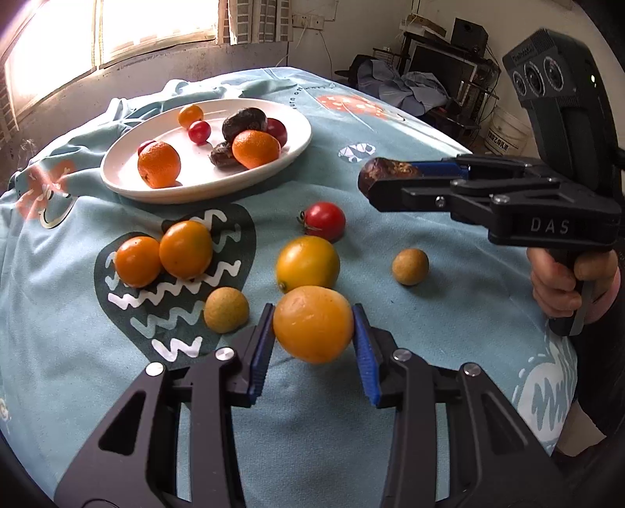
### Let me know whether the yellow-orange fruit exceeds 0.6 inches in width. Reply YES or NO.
YES

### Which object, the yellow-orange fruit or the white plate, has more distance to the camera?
the white plate

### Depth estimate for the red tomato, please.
6.8 inches

